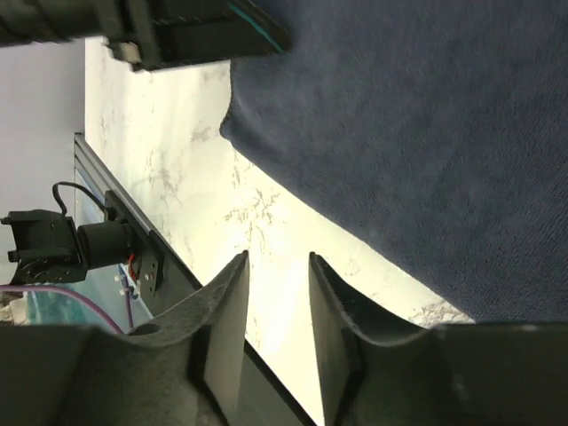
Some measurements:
> On which side, left or right, of the fingers is the cloth near (411, 117)?
[A] left [B] right
[B] right
> Compute the depth of the cloth near (411, 117) in camera coordinates.
[A] 18 cm [B] 28 cm
[A] 18 cm
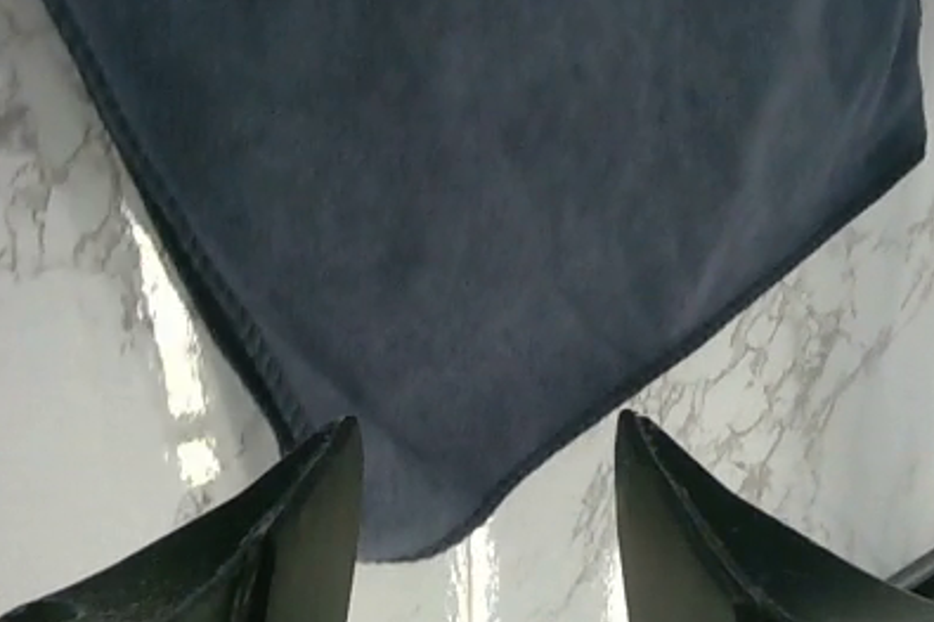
> Compute the depth of the navy towel near (493, 60) in camera coordinates.
[A] 12 cm [B] 24 cm [C] 6 cm [D] 48 cm
[B] 24 cm
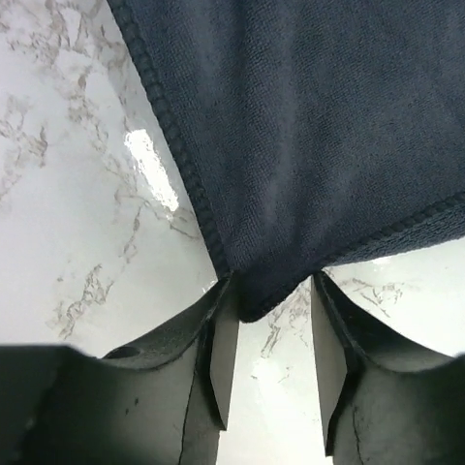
> Compute the depth of the navy towel near (346, 131) in camera coordinates.
[A] 15 cm [B] 7 cm [C] 31 cm
[A] 15 cm
